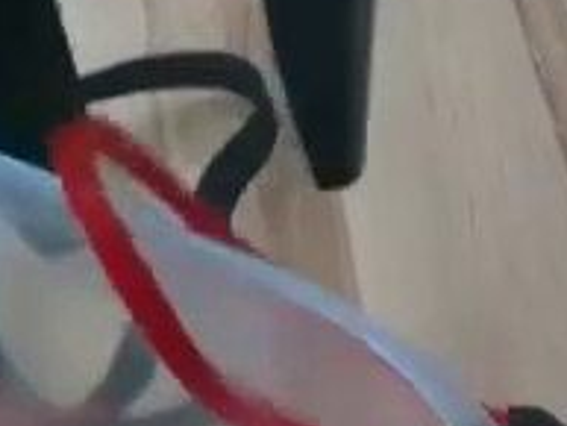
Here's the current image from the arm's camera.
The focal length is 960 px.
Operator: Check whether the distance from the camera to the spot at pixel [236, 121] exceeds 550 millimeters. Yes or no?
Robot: no
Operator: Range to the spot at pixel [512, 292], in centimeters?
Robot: I'd say 26.0 centimeters.
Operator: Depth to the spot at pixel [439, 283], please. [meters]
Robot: Depth: 0.270 meters.
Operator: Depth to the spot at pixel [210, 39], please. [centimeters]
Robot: Approximately 35.7 centimeters.
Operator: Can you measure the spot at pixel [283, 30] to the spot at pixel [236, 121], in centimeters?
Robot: Around 23.7 centimeters, point to point.
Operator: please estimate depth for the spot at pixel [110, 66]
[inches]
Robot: I'd estimate 14.3 inches.
